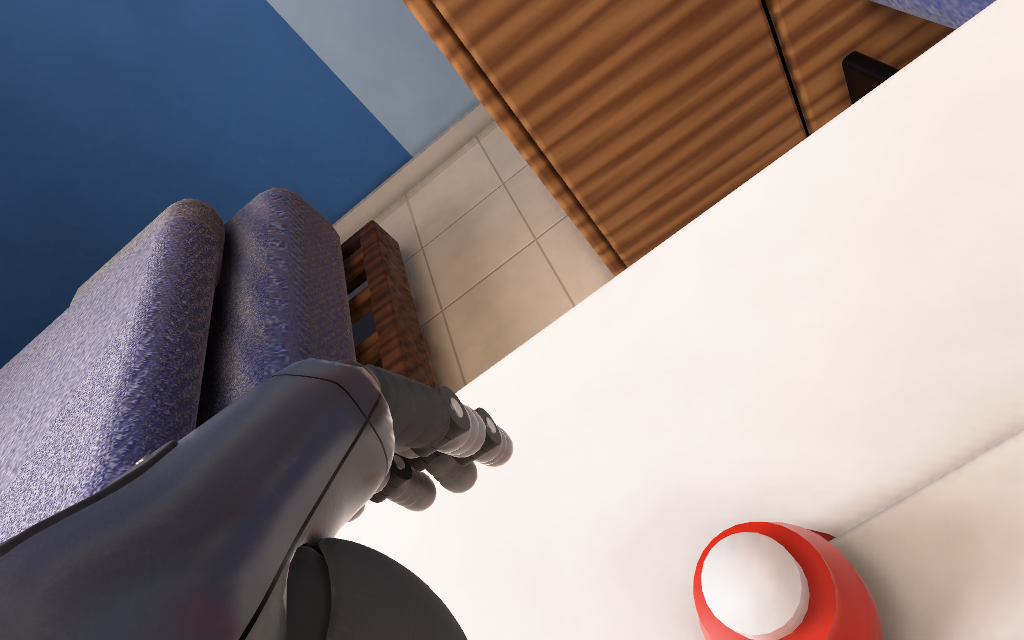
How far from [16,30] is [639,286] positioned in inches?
80.64

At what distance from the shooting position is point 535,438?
0.367 meters

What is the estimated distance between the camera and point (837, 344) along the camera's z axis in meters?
0.295

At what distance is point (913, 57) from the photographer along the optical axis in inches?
41.06

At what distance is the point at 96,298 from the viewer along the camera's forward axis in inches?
48.90

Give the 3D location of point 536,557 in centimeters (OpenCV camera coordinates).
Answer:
(1.3, 12.4, 32.3)

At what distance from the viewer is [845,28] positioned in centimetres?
97.3

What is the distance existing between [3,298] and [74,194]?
494 millimetres

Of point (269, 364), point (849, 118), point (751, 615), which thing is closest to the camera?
point (751, 615)

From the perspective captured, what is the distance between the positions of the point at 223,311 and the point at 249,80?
98.4 centimetres

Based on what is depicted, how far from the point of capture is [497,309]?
63.10 inches

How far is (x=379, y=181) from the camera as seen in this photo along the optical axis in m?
2.216

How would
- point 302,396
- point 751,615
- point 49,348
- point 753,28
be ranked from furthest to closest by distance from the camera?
point 49,348 > point 753,28 > point 751,615 > point 302,396

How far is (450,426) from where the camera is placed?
0.177m

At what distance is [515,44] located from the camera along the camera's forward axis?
0.847 meters

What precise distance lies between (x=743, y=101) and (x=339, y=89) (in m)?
1.404

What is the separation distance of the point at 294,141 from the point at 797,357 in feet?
6.685

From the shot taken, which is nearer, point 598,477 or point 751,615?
point 751,615

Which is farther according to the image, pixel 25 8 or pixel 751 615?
pixel 25 8

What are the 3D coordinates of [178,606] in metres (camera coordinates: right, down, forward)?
(-0.038, 0.033, 0.070)

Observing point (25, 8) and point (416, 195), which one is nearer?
point (25, 8)

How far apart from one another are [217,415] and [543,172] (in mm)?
930

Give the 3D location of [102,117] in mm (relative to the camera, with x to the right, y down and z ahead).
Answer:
(-1224, -605, 1847)
